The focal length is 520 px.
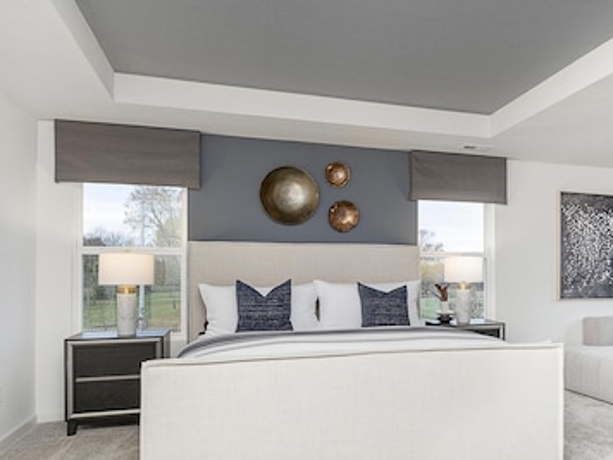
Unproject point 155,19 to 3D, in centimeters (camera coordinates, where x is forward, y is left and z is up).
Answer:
(322, 83, 119)

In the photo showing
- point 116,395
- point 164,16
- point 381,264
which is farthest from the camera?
point 381,264

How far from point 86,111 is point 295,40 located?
182cm

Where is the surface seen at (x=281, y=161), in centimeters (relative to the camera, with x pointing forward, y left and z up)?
(485, 20, 62)

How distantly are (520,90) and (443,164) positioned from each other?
4.11ft

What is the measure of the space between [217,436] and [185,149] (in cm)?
293

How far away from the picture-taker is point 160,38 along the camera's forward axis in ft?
11.3

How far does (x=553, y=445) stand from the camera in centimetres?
251

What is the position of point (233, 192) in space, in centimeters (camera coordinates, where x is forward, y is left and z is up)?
(477, 62, 32)

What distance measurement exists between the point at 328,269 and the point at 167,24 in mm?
2361

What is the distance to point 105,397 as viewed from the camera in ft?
12.9

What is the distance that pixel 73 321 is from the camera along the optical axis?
4.52m

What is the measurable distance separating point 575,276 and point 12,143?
5362 millimetres

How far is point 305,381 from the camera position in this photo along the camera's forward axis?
7.49 ft

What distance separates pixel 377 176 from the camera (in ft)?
16.5

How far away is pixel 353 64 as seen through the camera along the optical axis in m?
3.66

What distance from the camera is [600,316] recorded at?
5.38 m

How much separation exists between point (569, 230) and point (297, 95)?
337 cm

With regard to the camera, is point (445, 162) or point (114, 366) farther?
point (445, 162)

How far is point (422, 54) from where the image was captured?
343 cm

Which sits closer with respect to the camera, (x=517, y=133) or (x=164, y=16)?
(x=164, y=16)

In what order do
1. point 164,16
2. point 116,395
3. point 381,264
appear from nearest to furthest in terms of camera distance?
1. point 164,16
2. point 116,395
3. point 381,264
